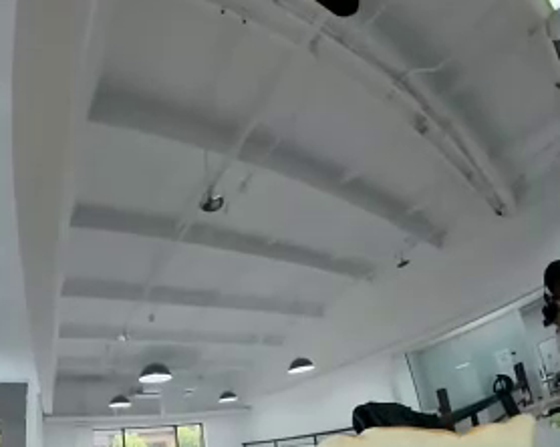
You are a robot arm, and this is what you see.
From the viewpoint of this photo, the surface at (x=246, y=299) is 5.93 m away.
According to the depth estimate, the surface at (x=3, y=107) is 2.00 m from the camera.
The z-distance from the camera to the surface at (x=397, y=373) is 6.91 m.
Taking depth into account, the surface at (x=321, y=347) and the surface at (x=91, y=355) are 5.29 m apart.
